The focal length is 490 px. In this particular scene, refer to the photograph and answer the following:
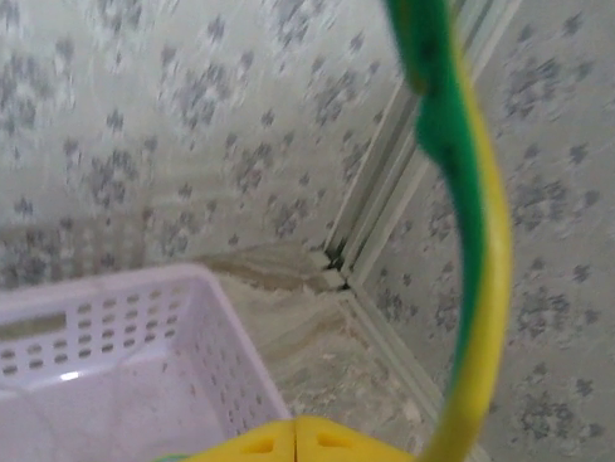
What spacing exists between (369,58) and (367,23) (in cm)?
3.0

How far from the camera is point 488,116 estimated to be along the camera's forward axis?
1.332 ft

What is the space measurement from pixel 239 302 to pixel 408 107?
224 mm

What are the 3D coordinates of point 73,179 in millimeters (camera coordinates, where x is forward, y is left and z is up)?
(330, 160, 35)

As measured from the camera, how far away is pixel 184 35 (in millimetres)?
305

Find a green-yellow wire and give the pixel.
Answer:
(477, 271)

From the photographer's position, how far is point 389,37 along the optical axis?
1.282ft

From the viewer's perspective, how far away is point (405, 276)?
1.657 ft

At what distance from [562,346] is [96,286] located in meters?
0.341

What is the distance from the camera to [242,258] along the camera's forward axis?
0.469 metres

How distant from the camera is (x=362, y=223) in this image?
51.1cm

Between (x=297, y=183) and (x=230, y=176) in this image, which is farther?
(x=297, y=183)

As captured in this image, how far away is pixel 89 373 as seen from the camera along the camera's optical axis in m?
0.326

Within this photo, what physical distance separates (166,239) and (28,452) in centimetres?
19.0

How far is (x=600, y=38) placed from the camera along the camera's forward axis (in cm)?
33.3

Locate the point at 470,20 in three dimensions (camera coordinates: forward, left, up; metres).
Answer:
(0.384, -0.124, 0.159)

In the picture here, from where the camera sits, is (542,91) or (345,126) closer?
(542,91)

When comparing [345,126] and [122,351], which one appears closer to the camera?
[122,351]
